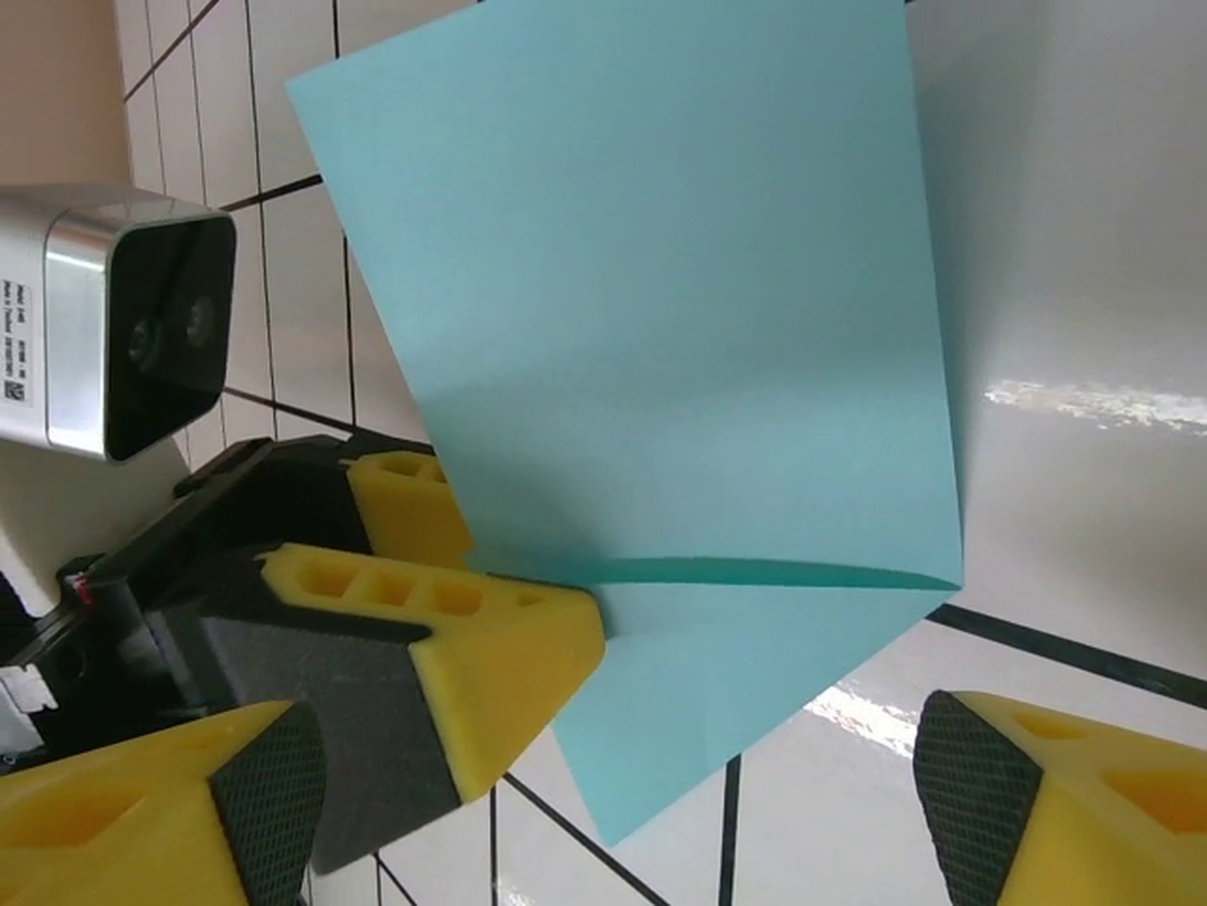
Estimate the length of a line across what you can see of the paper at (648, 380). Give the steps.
Physical span ≈ 9.0 cm
Opposite edges: (442, 463), (930, 268)
Span in the image = √((930 − 442)² + (463 − 268)²) = 526 px
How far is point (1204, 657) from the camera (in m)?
0.10
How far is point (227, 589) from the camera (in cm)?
12.8
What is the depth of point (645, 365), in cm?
12.6
